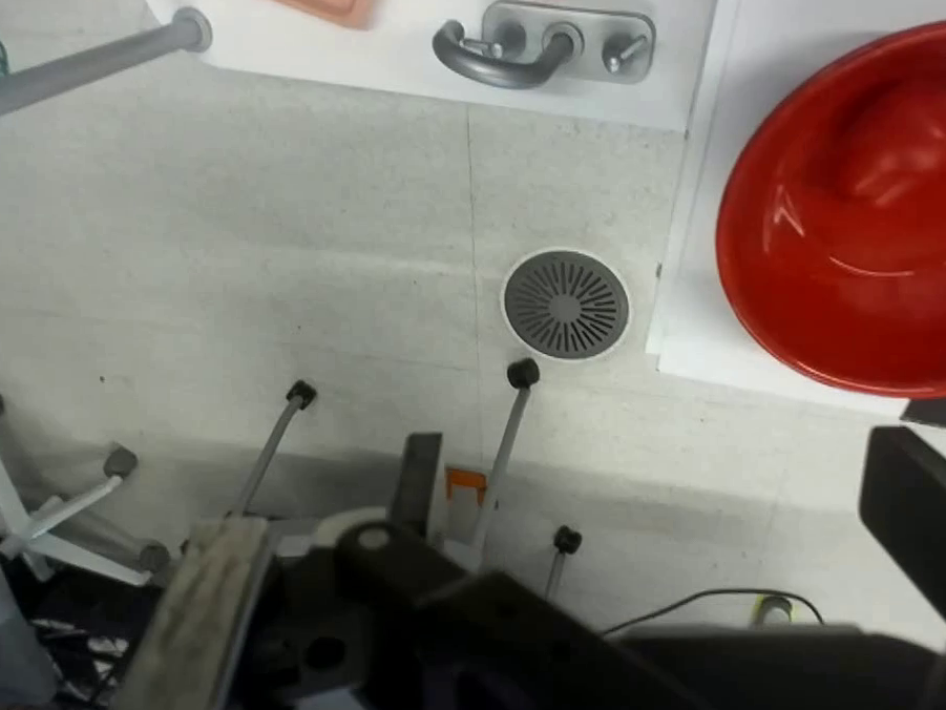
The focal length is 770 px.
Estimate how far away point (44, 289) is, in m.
1.76
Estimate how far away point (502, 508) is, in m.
1.77
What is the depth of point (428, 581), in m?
0.10
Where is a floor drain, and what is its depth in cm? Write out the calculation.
Pixel: (564, 297)
Endpoints: (503, 305), (629, 305)
Size in the image = 629 − 503 = 126 px
Actual size ≈ 23.6 cm
Depth = focal length × actual size ÷ size in the image = 770 × 23.6 ÷ 126 = 144.2 cm
